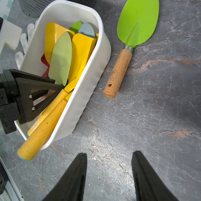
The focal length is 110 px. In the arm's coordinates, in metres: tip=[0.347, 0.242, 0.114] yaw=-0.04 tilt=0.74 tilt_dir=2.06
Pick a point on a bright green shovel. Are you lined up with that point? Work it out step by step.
Bright green shovel: at (137, 23)
Spot straight below the gripper: (136, 139)
Error right in the image ≈ 0.011 m
Error up in the image ≈ 0.192 m
Image right, in the arm's axes = (cos(yaw), sin(yaw)) = (cos(-0.04), sin(-0.04)) = (0.999, -0.040)
Image up, in the arm's axes = (-sin(yaw), cos(yaw)) = (0.040, 0.999)
Move = error right × image right + error up × image up = 0.011 × (0.999, -0.040) + 0.192 × (0.040, 0.999) = (0.019, 0.191) m
New position = tip + move = (0.347, 0.242) + (0.019, 0.191) = (0.366, 0.433) m
Length of the move = √(0.019² + 0.191²) = 0.192 m
Lined up (within 0.02 m)? 0.192 ≥ 0.02, so no
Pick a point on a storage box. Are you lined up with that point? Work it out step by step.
Storage box: at (72, 111)
Spot straight below the gripper: (136, 139)
Error right in the image ≈ -0.100 m
Error up in the image ≈ 0.043 m
Image right, in the arm's axes = (cos(yaw), sin(yaw)) = (cos(-0.04), sin(-0.04)) = (0.999, -0.040)
Image up, in the arm's axes = (-sin(yaw), cos(yaw)) = (0.040, 0.999)
Move = error right × image right + error up × image up = -0.100 × (0.999, -0.040) + 0.043 × (0.040, 0.999) = (-0.098, 0.047) m
New position = tip + move = (0.347, 0.242) + (-0.098, 0.047) = (0.249, 0.289) m
Length of the move = √((-0.098)² + 0.047²) = 0.109 m
Lined up (within 0.02 m)? 0.109 ≥ 0.02, so no
